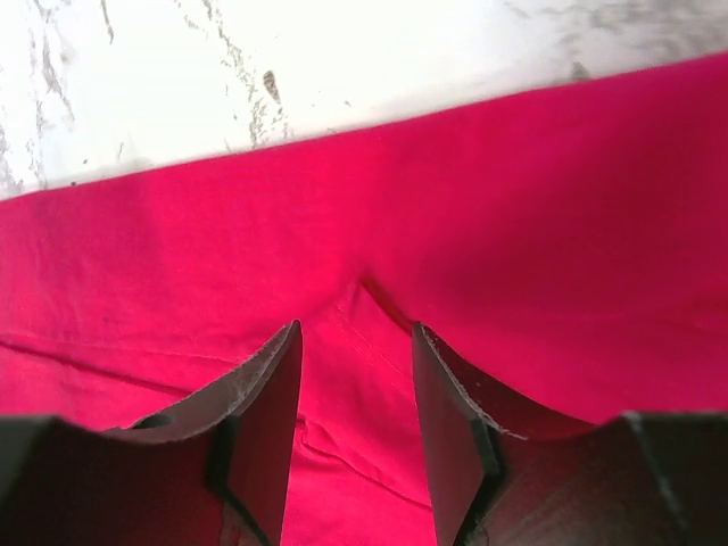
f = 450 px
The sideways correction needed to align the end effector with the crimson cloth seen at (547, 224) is 0.06 meters to the right.
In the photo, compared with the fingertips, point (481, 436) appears lower.
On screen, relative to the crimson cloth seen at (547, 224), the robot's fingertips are lower.
